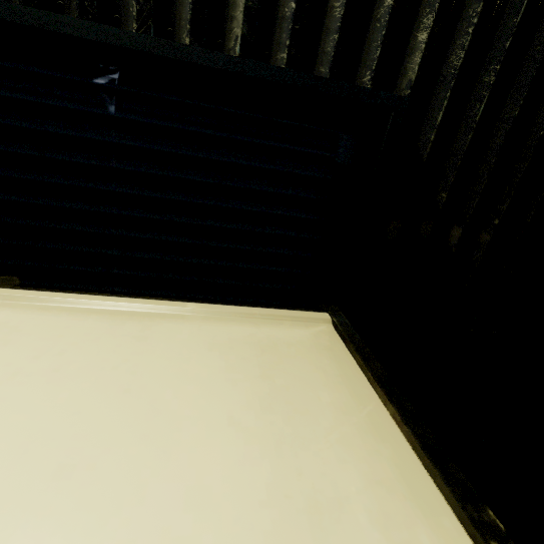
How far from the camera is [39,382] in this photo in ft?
2.31

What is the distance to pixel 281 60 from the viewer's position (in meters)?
1.11

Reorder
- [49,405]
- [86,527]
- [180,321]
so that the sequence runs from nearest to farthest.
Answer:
1. [86,527]
2. [49,405]
3. [180,321]

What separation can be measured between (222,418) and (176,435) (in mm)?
102

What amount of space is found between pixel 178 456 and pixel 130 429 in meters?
0.12

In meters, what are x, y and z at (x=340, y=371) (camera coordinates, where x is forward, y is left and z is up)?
(0.93, -0.20, -0.29)

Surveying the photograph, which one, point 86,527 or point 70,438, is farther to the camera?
point 70,438

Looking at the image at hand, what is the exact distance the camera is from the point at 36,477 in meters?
0.52

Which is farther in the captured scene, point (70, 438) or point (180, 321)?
point (180, 321)

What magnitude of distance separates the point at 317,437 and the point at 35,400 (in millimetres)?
590

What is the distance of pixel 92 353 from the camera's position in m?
0.82

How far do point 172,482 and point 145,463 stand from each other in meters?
0.06

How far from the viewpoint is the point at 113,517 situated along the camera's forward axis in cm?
49

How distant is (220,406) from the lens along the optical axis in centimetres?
73

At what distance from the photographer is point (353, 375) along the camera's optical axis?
3.04 feet

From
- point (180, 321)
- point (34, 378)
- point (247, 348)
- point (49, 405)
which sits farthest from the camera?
point (180, 321)

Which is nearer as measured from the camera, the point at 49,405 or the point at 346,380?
the point at 49,405

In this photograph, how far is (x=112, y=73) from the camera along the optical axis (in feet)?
4.21

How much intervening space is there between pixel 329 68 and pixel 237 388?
1.12 meters

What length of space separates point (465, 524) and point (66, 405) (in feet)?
2.56

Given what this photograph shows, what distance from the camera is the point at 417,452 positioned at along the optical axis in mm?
698

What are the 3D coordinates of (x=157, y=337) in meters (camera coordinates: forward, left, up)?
(0.93, 0.33, -0.19)

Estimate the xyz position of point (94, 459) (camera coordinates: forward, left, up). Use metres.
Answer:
(0.57, 0.31, -0.33)
